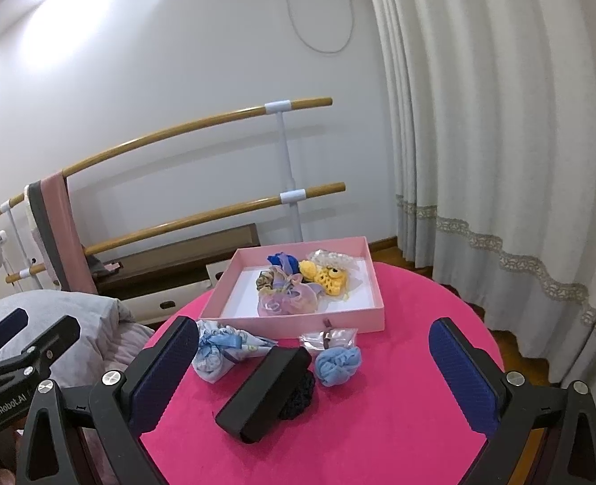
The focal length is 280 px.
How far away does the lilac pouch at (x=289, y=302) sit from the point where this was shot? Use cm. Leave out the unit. 42.1
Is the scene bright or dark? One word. Bright
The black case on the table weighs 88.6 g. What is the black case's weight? 88.6 g
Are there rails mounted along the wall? Yes, two wooden rails run along the wall.
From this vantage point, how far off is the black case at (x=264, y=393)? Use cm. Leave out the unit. 27.5
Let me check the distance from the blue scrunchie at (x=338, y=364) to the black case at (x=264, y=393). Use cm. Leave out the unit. 9.6
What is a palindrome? A palindrome is a word or phrase that reads the same forwards and backwards.
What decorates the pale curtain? A horizontal lacy band
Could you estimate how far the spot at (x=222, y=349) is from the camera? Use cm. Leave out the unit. 34.1
